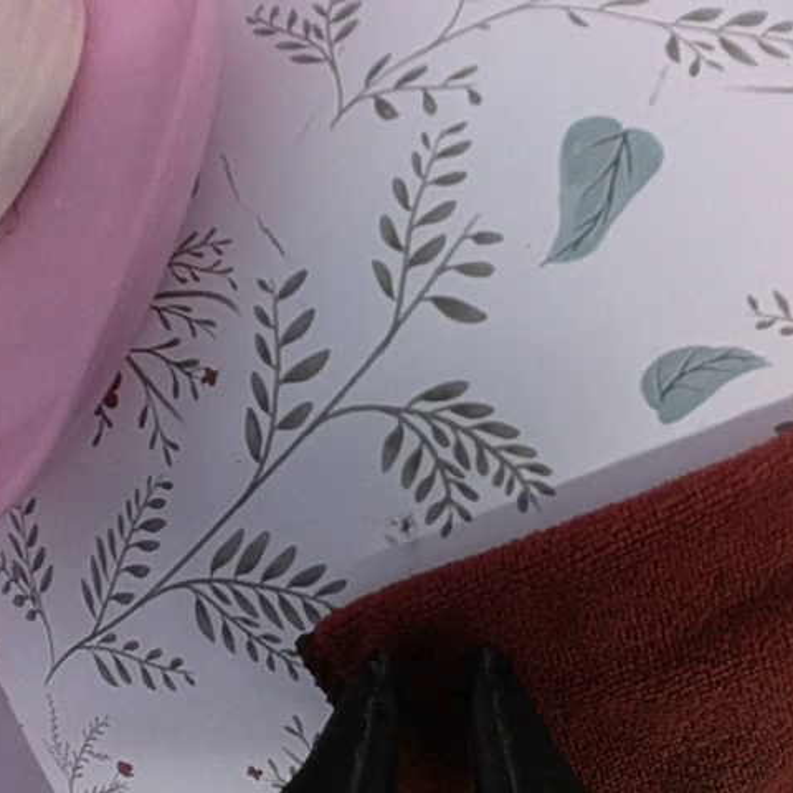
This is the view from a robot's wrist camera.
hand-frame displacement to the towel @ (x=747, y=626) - 54 mm to the right, 15 mm up and 7 mm back
